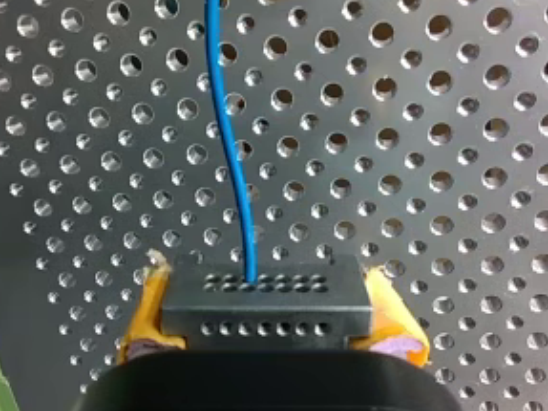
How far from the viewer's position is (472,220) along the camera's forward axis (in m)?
0.243

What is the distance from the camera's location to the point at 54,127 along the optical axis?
0.826 feet

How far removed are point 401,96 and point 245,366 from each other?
0.540 ft

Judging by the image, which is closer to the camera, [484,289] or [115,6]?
[115,6]

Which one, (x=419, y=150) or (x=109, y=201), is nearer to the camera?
(x=419, y=150)

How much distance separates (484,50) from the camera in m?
0.214

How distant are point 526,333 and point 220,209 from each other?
0.148 meters

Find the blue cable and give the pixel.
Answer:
(233, 159)

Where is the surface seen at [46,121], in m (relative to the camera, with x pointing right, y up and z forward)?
(-0.100, 0.037, 0.250)

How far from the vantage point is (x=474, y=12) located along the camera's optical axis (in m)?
0.209

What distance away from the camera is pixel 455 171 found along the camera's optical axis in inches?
9.23

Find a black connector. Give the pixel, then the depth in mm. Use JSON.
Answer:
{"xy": [266, 299], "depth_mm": 110}

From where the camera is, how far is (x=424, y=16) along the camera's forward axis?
212 mm

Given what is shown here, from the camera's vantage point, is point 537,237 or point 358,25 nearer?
point 358,25

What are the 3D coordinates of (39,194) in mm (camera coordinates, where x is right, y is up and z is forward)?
(-110, 5, 267)

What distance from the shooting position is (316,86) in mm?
228

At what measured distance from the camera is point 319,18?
0.217 meters

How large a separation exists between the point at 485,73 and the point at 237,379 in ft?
0.579

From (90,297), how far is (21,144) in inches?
3.32
